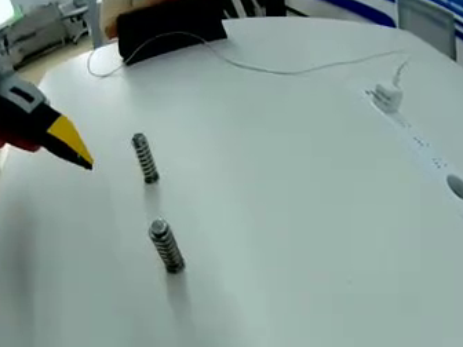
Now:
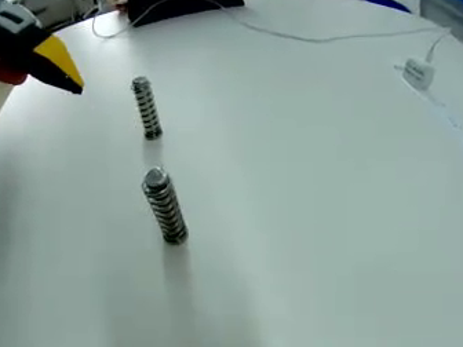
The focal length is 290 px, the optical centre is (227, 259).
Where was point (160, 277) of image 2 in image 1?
[164, 301]
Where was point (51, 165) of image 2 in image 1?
[63, 205]
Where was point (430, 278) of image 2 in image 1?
[391, 290]
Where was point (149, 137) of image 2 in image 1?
[148, 181]
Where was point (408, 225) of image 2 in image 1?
[371, 245]
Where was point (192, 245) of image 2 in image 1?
[188, 271]
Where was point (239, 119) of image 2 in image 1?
[223, 160]
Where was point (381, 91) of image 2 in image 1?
[352, 120]
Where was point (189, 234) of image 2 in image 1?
[186, 265]
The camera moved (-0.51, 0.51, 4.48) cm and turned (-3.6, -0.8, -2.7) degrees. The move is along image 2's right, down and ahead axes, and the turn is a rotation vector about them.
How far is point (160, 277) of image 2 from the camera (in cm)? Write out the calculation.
Same point in image 1: (164, 301)
Lens distortion: small
With the camera's turn undone = (164, 301) rotated by (3.6, 0.8, 2.7) degrees = (167, 280)
Parallax in x = 167 - 160 = 7 px, too small to triangulate
Estimated depth ≈ 17.6 cm
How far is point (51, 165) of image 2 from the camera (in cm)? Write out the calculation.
Same point in image 1: (63, 205)
Lens distortion: too large to triangulate
Estimated depth ≈ 22.5 cm
